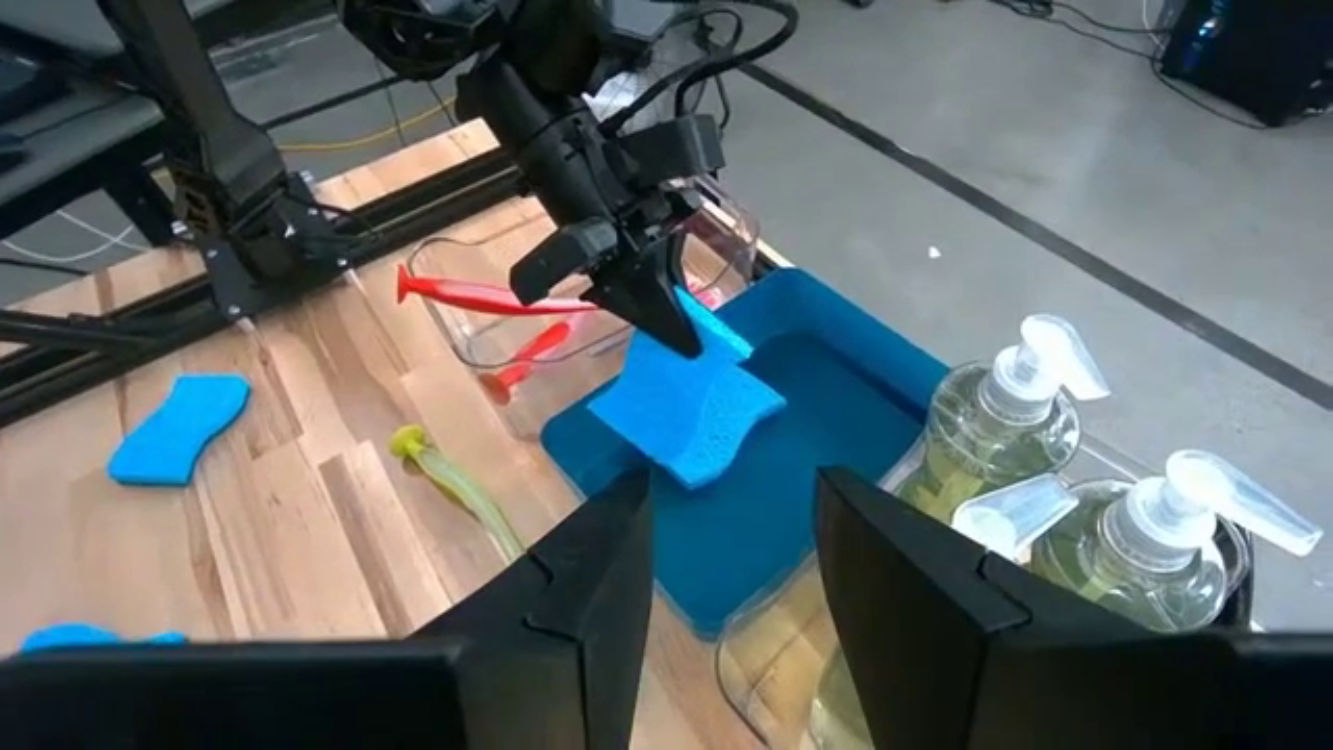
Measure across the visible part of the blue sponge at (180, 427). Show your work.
True size ≈ 10.7 cm
Edge pixels: (138, 484), (219, 375)
Size in the image = √((219 − 138)² + (484 − 375)²) = 136 px
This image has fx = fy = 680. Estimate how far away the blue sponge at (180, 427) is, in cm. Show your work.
Depth = focal length × true size / size in the image = 680 × 10.7 / 136 = 53.5 cm
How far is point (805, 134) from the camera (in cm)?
226.0
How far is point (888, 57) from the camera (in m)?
2.546
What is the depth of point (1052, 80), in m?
2.355
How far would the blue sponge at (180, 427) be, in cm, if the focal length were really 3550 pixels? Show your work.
Depth = focal length × true size / size in the image = 3550 × 10.7 / 136 = 279.3 cm
